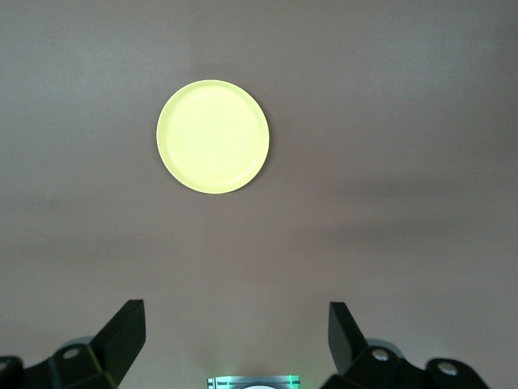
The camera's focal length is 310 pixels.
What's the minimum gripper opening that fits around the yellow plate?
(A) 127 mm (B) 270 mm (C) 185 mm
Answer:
(C) 185 mm
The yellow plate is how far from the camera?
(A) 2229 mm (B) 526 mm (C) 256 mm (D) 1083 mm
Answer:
(B) 526 mm
